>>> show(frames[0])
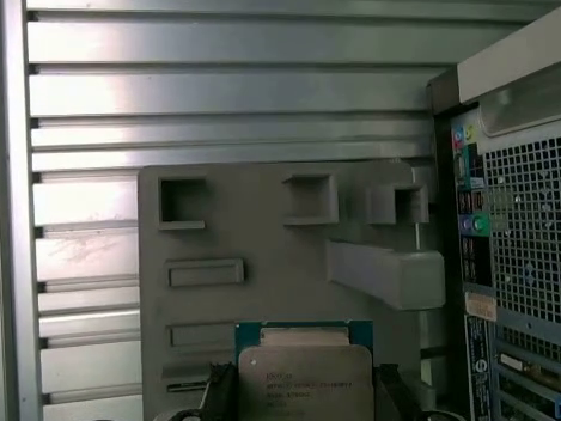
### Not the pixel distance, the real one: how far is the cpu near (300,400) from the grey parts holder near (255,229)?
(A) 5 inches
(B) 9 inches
B

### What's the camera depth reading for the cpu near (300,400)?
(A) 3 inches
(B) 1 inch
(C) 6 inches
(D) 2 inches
C

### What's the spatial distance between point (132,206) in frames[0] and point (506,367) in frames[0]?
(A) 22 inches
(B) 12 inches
B

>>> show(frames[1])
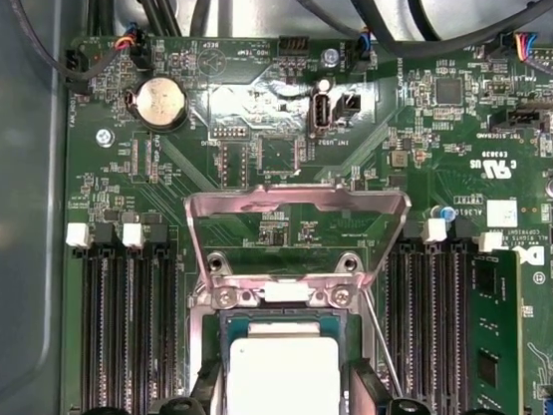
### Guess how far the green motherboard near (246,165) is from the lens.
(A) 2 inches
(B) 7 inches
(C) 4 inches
B

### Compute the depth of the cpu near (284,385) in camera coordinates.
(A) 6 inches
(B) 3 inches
A

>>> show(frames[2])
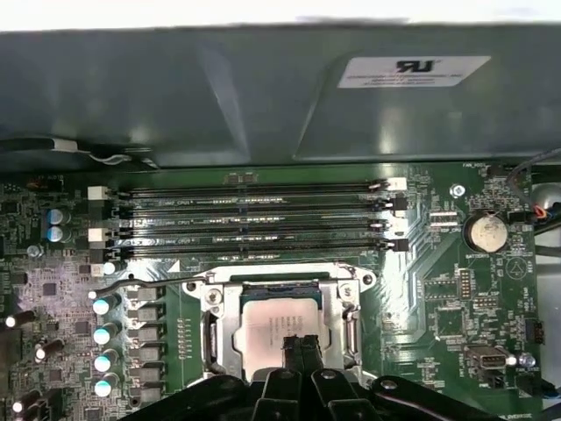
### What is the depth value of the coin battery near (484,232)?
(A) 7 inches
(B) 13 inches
A

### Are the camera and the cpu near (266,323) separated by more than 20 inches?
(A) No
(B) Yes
A

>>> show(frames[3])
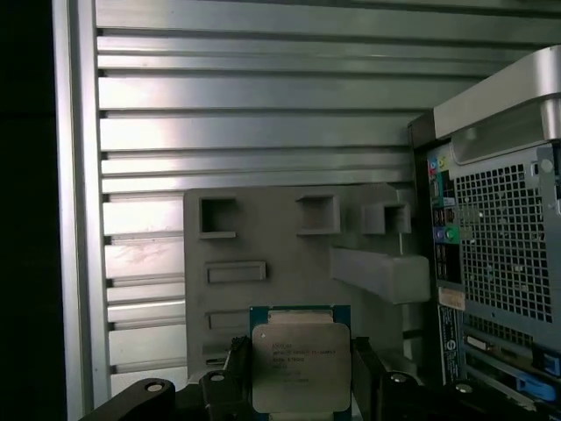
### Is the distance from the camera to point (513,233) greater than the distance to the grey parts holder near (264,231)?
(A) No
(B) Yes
A

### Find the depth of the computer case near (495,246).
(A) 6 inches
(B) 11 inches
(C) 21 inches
B

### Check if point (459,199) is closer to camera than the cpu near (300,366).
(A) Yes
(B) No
B

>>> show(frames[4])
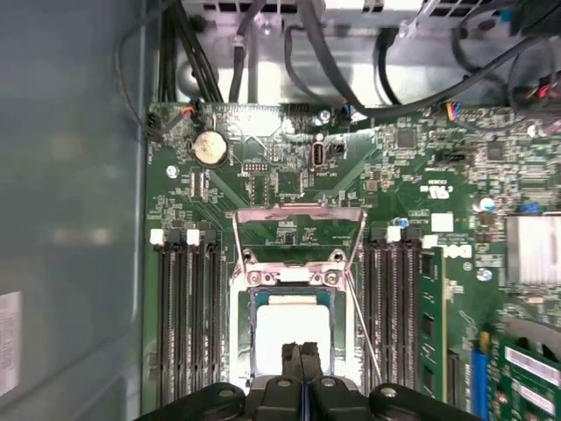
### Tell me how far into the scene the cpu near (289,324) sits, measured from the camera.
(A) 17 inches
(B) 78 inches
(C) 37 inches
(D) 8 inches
D

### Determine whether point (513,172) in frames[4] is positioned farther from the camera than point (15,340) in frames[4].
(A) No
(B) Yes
B

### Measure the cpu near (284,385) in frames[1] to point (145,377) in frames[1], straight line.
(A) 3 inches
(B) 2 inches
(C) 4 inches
B

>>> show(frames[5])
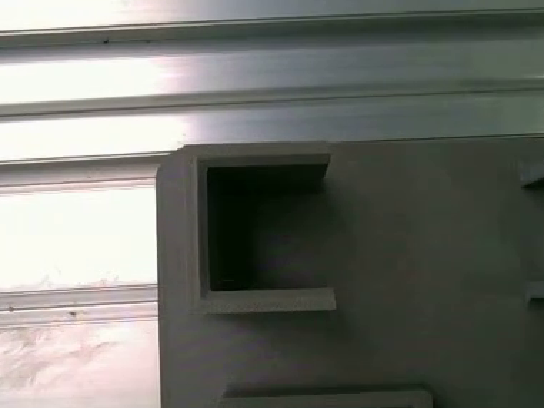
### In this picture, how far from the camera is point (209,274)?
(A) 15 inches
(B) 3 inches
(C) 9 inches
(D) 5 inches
D

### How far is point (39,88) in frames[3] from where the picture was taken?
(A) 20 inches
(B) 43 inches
B

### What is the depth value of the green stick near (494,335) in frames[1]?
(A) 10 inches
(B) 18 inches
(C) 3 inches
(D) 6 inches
D

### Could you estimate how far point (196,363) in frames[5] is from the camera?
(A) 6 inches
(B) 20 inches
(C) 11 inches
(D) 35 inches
A

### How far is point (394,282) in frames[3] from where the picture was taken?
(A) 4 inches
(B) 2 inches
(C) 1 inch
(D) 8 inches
D

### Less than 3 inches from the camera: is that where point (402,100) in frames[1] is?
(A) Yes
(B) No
B

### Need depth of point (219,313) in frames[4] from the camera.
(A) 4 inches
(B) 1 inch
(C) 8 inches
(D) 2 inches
C

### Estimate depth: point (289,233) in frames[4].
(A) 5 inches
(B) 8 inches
B

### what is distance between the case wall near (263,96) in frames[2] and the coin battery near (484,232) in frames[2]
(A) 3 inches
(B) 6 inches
B

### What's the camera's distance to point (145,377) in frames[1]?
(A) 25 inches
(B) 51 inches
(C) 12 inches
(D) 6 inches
D

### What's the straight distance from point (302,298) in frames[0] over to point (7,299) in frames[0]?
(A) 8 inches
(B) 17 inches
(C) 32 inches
A

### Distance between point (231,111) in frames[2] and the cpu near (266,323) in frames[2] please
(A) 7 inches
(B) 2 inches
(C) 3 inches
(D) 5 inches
D

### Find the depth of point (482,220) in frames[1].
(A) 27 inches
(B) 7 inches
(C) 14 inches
B

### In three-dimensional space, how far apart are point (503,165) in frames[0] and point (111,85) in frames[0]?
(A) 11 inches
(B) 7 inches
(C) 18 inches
A

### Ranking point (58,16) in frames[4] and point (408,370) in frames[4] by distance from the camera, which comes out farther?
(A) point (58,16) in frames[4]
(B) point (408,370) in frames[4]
B

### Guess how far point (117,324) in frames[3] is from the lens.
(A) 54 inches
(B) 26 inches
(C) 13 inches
C

